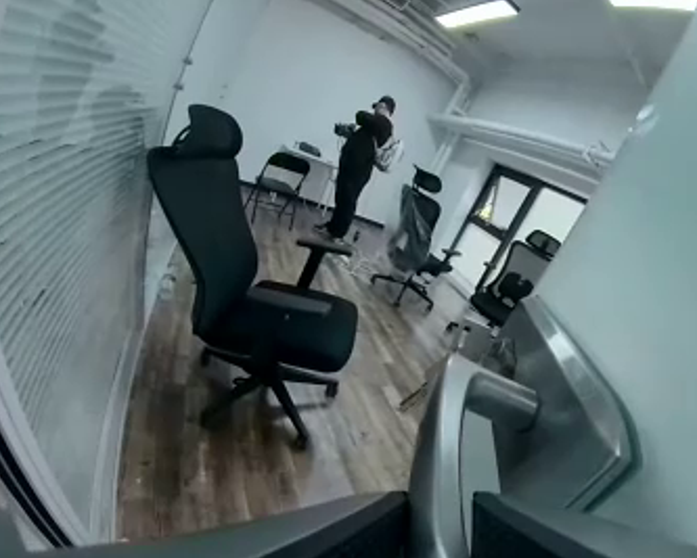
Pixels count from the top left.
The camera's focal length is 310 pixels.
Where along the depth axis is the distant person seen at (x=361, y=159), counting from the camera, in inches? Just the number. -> 119.0
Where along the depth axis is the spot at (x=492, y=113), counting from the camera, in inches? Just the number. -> 140.7
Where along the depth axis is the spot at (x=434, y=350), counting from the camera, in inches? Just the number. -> 87.5
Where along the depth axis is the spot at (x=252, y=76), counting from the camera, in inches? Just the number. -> 129.0
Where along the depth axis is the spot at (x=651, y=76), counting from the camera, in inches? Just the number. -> 72.0
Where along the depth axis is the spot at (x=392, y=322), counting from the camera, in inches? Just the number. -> 93.4
